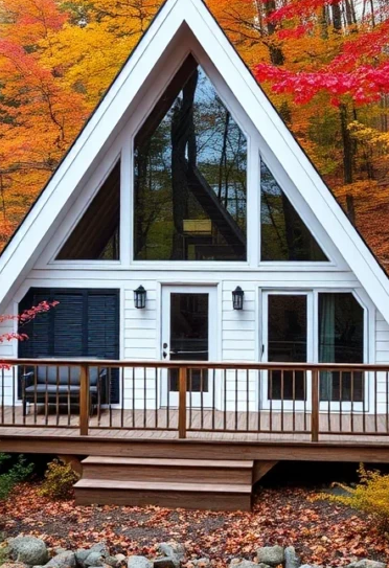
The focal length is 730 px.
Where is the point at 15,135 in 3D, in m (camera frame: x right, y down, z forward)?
(-4.17, -3.45, 16.61)

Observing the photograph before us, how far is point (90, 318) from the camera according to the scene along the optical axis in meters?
10.7

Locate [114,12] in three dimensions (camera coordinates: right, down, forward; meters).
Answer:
(-1.86, -6.33, 16.56)

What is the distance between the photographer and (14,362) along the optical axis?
900 centimetres

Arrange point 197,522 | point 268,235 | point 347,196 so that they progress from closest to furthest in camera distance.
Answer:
1. point 197,522
2. point 268,235
3. point 347,196

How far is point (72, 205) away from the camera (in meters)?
10.6

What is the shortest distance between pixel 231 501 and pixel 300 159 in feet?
14.7

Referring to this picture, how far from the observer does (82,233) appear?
10.7 meters

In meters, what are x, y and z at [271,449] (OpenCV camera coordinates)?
(0.93, 2.01, 9.02)

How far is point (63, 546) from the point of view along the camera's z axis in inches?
302

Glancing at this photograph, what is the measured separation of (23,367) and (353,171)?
14.3m

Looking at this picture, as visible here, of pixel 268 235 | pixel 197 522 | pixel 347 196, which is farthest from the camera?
pixel 347 196

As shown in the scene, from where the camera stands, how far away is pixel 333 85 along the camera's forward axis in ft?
24.2

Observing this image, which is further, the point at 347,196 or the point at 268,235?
the point at 347,196

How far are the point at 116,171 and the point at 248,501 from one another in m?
5.07

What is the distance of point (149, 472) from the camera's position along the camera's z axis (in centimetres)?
901

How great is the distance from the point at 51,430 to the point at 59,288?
2.18 meters

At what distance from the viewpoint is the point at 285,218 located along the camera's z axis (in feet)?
34.4

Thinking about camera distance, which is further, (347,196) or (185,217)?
(347,196)

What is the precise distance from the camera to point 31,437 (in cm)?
930

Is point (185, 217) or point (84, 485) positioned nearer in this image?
point (84, 485)

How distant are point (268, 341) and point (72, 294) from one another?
294cm

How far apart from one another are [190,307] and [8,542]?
4.32m
